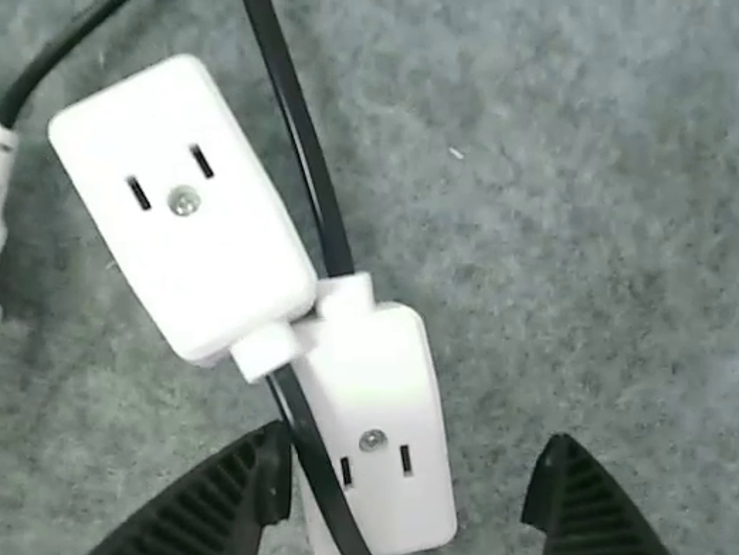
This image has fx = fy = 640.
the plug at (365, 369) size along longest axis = 6 centimeters
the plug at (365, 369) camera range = 13 centimeters
